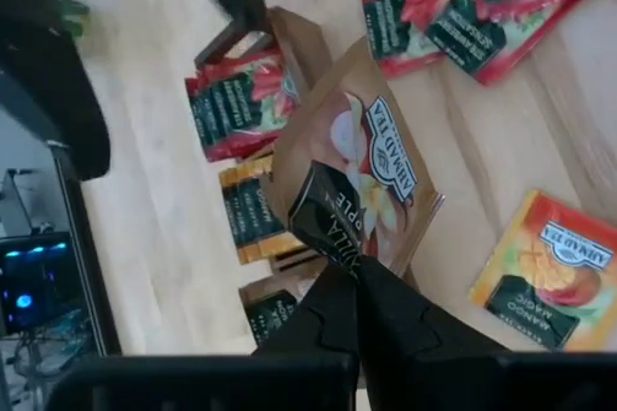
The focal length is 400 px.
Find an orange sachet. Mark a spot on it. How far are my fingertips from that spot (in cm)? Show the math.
Where the fingertips would meet: pixel (348, 266), depth ≈ 11.0 cm
Orange sachet: pixel (566, 272), depth ≈ 21.0 cm
Ahead = object depth − fingertip depth = 21.0 − 11.0 = 10.0 cm
Right of the fingertips ≈ 12.6 cm
Down from the fingertips ≈ 2.2 cm
Distance = √(ahead² + right² + down²) = √(10.0² + 12.6² + 2.2²) = 16.2 cm
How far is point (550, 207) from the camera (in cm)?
21.3
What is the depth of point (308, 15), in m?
0.299
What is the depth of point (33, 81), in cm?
10.4
